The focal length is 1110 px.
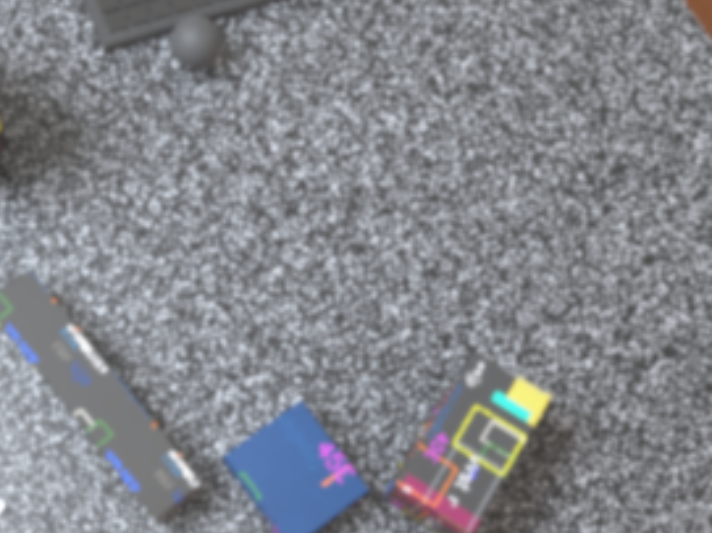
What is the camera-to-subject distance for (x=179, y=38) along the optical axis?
90.9cm

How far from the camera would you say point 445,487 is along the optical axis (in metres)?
0.780

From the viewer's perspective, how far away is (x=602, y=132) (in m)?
0.974

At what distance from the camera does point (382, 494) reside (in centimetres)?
83.8

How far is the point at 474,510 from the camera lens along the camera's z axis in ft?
2.550
